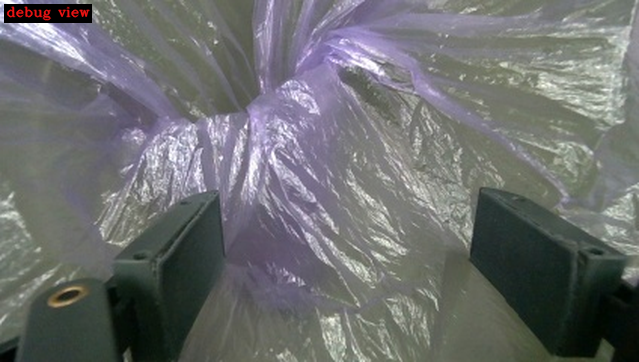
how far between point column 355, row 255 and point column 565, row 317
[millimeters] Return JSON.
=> {"answer_mm": 64}
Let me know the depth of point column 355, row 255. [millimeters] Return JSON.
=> {"answer_mm": 116}
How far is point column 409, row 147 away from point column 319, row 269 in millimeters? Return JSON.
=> {"answer_mm": 58}
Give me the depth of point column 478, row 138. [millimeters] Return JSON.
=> {"answer_mm": 124}
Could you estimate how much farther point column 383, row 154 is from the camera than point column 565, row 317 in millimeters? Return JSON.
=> {"answer_mm": 62}
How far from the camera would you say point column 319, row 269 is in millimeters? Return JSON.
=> {"answer_mm": 118}
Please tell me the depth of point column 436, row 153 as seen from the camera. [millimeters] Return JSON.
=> {"answer_mm": 126}
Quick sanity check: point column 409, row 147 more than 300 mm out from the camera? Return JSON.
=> {"answer": false}
